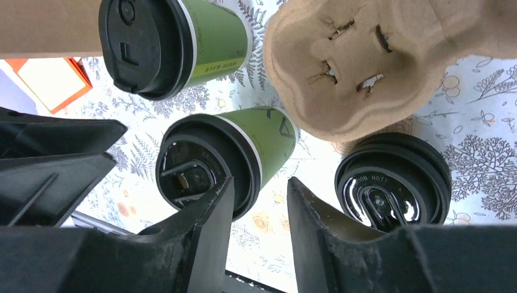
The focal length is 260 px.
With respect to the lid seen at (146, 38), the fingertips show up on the right side of the frame.
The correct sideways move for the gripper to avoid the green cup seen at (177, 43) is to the right.
